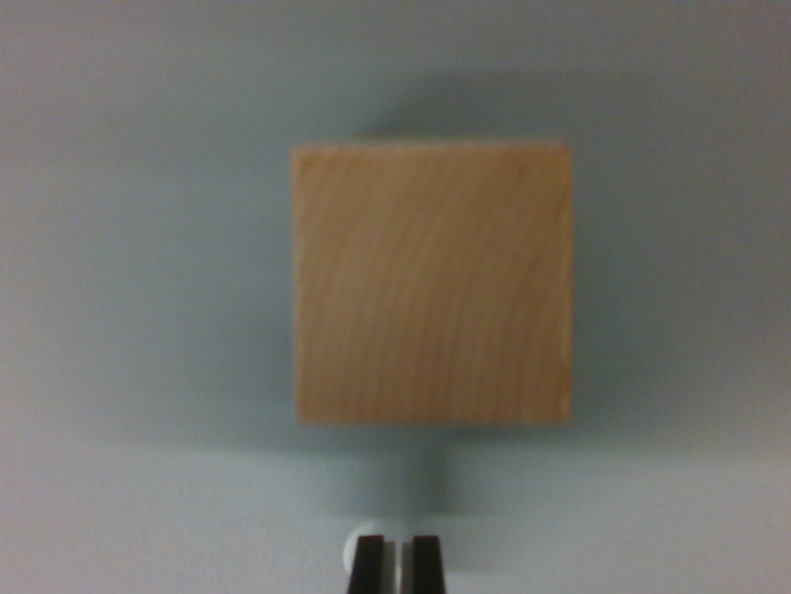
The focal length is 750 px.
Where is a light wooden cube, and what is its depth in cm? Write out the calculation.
Location: (433, 246)
Edge pixels: (430, 142), (433, 422)
Size in the image = √((433 − 430)² + (422 − 142)²) = 280 px
Real size ≈ 4.3 cm
Depth = focal length × real size ÷ size in the image = 750 × 4.3 ÷ 280 = 11.5 cm
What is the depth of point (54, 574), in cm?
16.3
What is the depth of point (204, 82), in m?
0.155
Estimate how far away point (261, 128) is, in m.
0.156
